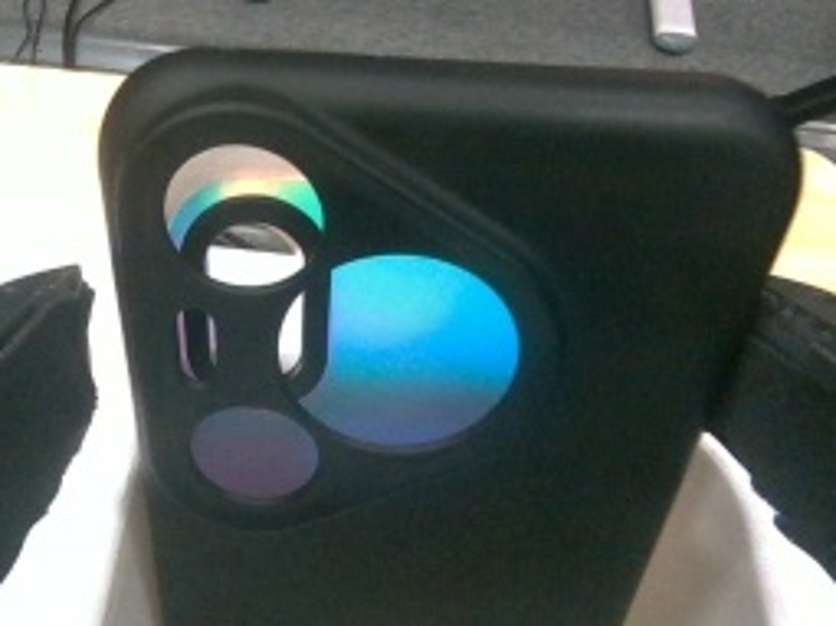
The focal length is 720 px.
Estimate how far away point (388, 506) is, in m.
0.09
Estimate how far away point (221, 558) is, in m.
0.09
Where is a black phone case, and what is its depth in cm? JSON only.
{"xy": [450, 365], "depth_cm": 7.9}
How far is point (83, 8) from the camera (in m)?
1.30
